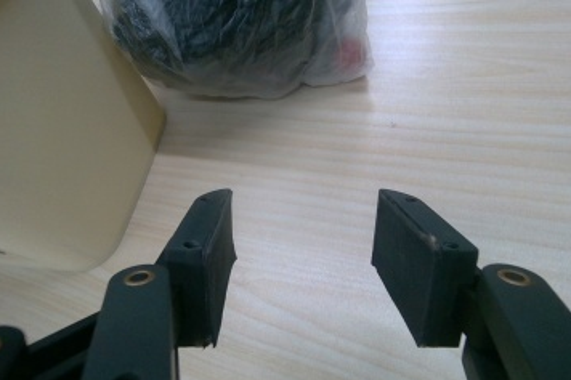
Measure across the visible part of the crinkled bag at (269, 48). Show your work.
Actual size: about 14.6 cm
Edges: (122, 48), (368, 48)
Size in the image = 368 - 122 = 246 px
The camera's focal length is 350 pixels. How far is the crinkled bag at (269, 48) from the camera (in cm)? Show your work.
Distance = focal length * actual size / size in the image = 350 * 14.6 / 246 = 20.8 cm
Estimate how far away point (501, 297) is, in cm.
6.0
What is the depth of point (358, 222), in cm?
19.4
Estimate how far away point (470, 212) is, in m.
0.181
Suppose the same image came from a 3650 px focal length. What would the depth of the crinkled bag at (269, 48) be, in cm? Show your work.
Distance = focal length * actual size / size in the image = 3650 * 14.6 / 246 = 216.6 cm
